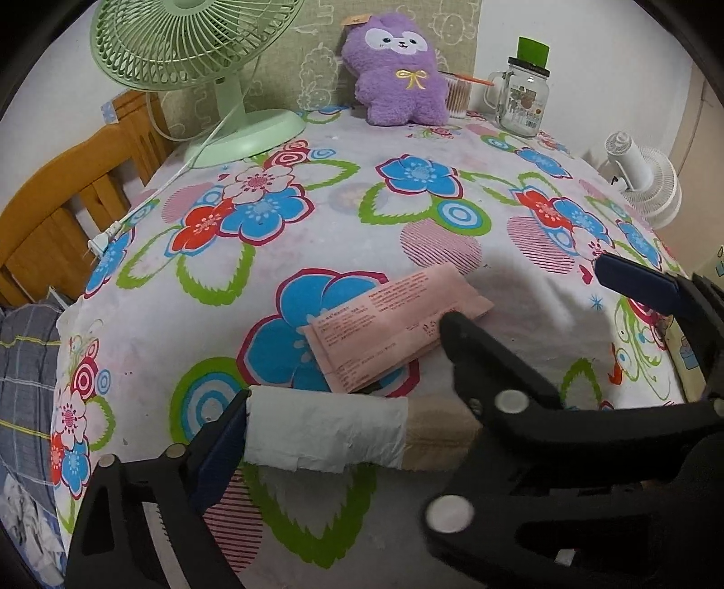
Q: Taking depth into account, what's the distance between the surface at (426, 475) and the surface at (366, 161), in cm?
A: about 25.9cm
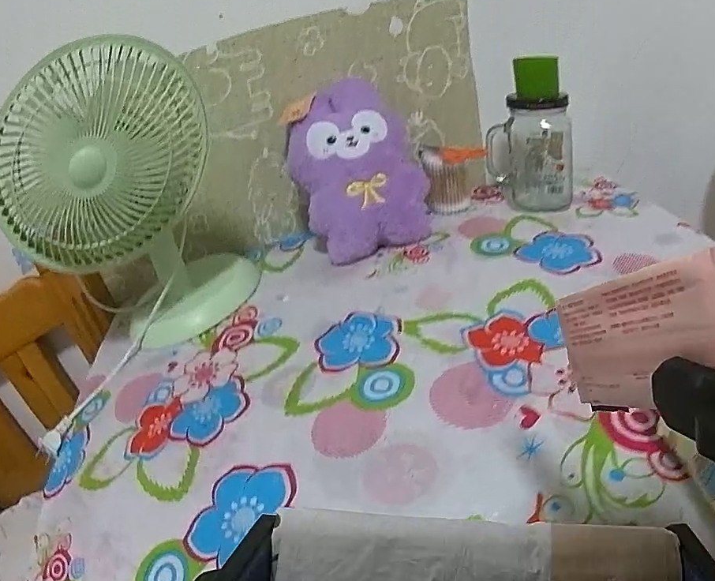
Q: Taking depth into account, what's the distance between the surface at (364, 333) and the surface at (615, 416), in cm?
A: about 21.7cm
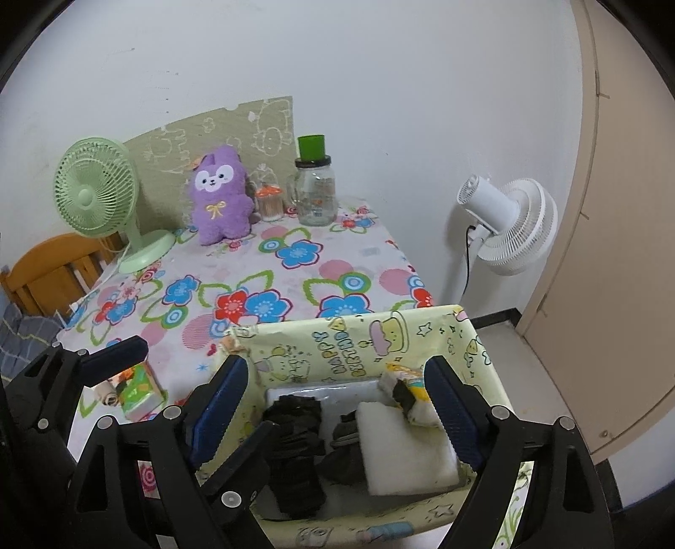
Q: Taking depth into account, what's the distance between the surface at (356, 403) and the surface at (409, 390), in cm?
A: about 6.9cm
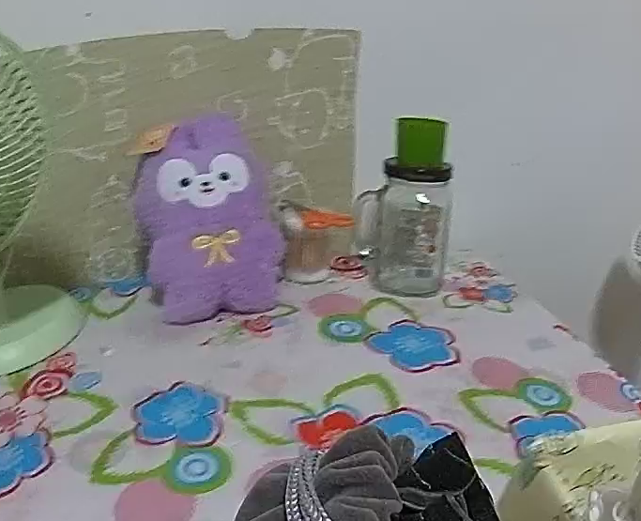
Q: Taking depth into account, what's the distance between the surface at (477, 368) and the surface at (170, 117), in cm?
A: about 42.4cm
